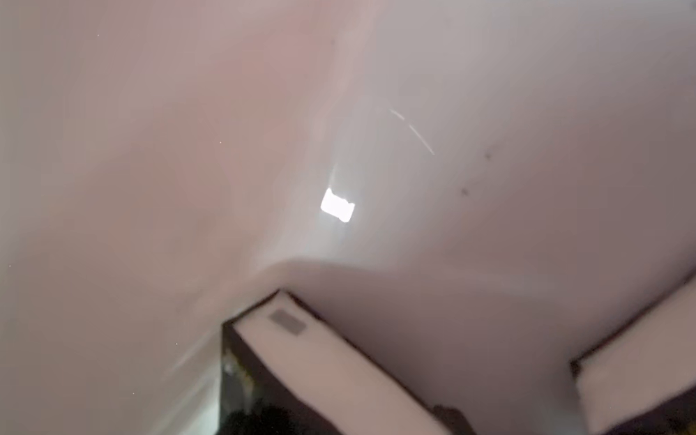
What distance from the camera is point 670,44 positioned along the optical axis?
0.234ft

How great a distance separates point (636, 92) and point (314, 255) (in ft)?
0.220

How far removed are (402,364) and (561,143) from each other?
56mm

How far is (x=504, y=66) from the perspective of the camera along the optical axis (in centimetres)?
7.9

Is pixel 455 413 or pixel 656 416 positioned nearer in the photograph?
pixel 656 416

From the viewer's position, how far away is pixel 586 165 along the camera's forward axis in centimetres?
8.2

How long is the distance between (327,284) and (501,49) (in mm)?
58

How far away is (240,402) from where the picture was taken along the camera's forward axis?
0.308ft

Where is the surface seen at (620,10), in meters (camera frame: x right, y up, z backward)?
(0.043, 0.030, -0.071)

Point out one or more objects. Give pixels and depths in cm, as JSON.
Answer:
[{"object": "black packet", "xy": [321, 369], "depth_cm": 9.1}]

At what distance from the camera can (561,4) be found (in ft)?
0.240

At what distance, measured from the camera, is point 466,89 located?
0.082 meters

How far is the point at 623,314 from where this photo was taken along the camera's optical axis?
0.090m

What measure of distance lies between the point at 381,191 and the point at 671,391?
0.178ft

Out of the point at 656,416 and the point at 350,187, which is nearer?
the point at 656,416

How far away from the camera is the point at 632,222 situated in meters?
0.083

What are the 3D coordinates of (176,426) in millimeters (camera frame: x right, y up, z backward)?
(-50, -56, -141)
